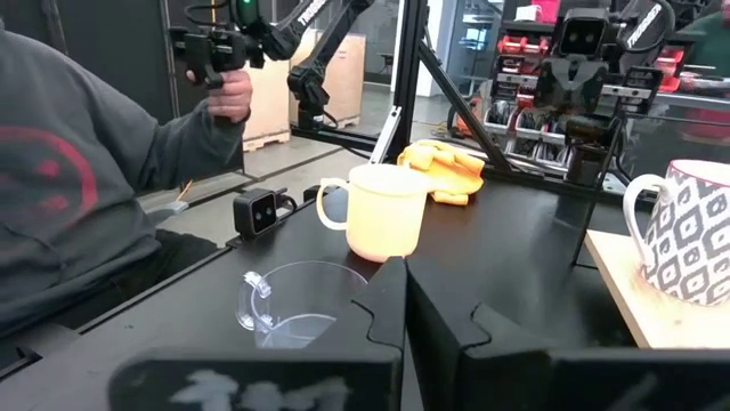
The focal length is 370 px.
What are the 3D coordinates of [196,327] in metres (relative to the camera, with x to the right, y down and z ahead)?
(-0.139, 0.098, 0.302)

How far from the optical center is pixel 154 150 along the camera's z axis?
0.745 meters

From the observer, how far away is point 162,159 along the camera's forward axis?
739 millimetres

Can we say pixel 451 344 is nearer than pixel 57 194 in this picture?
Yes

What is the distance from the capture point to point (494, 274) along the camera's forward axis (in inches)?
16.14

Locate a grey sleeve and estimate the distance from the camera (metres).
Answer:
[180,148], 0.702 metres

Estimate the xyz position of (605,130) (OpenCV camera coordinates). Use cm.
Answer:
(39.4, -12.7, 60.6)

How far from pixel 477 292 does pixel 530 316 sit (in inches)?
2.11

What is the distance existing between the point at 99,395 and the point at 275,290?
5.20 inches

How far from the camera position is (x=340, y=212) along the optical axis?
52.1 cm

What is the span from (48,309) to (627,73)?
0.883 metres

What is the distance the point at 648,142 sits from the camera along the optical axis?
1.617 meters

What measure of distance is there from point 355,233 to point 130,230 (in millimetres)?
540

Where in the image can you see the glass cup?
(290, 298)

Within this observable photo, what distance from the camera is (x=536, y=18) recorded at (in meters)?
2.213

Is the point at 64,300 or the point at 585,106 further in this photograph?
the point at 64,300

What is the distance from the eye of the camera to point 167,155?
2.387 feet

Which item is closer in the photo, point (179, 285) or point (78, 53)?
point (179, 285)

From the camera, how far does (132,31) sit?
6.908ft
